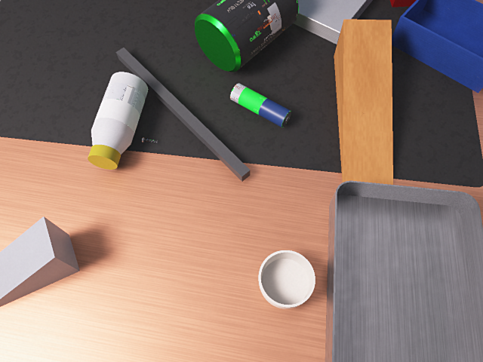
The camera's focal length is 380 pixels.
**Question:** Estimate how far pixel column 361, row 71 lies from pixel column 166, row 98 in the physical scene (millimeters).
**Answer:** 220

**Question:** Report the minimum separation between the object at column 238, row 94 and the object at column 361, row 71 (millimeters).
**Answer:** 54

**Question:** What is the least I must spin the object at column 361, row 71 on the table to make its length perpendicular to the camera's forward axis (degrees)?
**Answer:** 87

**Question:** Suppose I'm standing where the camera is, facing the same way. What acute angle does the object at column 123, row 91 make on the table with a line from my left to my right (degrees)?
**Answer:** 81

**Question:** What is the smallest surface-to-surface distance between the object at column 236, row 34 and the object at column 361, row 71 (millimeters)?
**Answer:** 58

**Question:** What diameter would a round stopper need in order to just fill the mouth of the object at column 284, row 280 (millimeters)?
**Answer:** 46

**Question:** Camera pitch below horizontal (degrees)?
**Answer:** 64

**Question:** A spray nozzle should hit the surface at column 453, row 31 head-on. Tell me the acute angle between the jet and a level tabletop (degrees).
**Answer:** 90

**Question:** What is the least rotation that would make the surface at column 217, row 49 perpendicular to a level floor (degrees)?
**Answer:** 0

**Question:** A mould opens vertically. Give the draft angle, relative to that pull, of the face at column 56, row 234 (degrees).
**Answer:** 0

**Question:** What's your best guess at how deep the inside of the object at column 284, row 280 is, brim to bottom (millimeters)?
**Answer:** 19

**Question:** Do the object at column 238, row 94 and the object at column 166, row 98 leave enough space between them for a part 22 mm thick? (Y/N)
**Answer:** Y.

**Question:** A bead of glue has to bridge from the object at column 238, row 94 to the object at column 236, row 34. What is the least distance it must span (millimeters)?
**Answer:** 18

